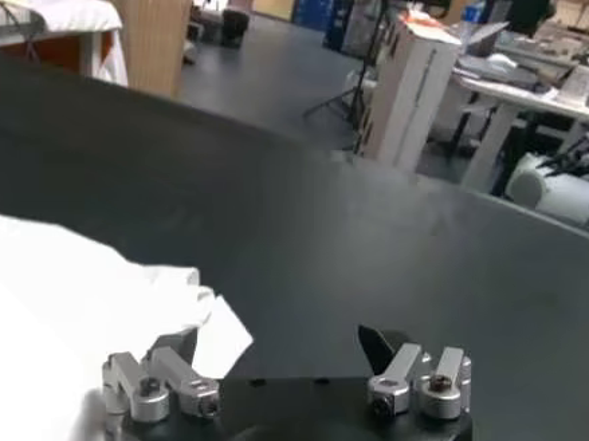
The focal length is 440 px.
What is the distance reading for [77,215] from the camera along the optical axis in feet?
1.044

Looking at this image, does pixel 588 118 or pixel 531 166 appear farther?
pixel 531 166

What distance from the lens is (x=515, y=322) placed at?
0.341m

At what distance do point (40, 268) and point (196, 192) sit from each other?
17.8 centimetres

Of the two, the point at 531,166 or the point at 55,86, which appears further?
the point at 531,166

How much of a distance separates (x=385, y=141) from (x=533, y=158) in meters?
1.822

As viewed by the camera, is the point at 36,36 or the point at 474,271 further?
the point at 36,36

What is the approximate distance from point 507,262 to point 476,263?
0.124 ft

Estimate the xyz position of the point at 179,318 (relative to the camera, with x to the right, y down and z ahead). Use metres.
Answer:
(-0.062, 0.053, 0.231)

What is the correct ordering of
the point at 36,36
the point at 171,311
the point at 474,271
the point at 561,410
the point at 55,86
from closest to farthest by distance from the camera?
the point at 171,311
the point at 561,410
the point at 474,271
the point at 55,86
the point at 36,36

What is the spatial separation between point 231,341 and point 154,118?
1.132 ft

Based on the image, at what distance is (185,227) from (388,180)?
0.857 ft

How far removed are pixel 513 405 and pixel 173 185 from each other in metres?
0.301

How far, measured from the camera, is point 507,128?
135.6 cm

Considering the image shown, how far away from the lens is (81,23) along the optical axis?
972 mm

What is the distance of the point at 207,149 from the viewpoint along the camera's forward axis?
1.538 feet

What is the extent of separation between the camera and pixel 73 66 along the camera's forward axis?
1157 millimetres

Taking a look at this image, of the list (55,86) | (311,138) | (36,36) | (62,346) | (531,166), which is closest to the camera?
(62,346)

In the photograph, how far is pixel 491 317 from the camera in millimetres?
340

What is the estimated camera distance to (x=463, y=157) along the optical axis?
3.239 m

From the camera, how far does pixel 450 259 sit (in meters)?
0.396

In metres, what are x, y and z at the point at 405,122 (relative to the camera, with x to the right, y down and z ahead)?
(0.294, -0.261, 1.212)

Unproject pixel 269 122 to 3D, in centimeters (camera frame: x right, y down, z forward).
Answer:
(-18.4, -67.8, 307.8)
